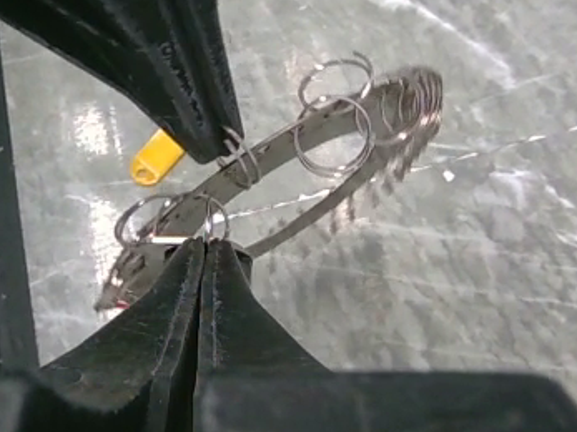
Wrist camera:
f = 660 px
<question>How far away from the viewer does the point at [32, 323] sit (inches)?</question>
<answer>Approximately 14.8 in</answer>
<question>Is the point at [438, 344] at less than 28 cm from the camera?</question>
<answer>No</answer>
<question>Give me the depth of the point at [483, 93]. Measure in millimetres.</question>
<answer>Approximately 401 mm</answer>
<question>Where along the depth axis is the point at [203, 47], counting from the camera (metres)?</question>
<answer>Approximately 0.151 m</answer>
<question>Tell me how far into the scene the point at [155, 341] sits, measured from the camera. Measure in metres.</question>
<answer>Approximately 0.088 m</answer>
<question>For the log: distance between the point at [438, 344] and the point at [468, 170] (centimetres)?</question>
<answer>Approximately 10.2 cm</answer>
